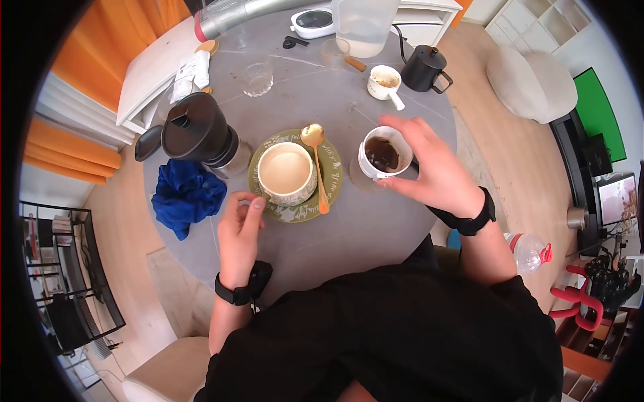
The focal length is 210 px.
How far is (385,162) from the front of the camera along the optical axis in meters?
0.289

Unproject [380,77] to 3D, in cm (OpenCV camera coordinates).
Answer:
(8.9, -27.3, 37.1)

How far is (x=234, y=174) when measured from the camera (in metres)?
0.359

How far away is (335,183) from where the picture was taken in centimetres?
34.2

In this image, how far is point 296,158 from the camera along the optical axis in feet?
1.138

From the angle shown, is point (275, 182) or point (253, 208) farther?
point (275, 182)

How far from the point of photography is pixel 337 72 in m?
0.387

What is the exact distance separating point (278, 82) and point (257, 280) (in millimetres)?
396

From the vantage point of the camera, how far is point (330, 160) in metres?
0.346

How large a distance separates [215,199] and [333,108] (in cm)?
28.6

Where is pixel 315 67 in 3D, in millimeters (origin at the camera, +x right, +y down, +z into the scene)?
(-51, -310, 387)

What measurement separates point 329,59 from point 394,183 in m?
0.340

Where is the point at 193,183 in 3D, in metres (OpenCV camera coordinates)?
(-0.278, -0.044, 0.326)

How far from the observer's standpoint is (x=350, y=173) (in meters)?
0.367

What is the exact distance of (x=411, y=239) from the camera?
0.368 meters

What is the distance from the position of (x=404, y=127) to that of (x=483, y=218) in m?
0.146

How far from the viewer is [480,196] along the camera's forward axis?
213 mm

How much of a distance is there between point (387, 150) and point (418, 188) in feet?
0.308

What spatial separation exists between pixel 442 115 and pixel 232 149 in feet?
1.389

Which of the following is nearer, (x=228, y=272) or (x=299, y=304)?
(x=228, y=272)

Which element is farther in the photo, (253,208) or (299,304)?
(299,304)
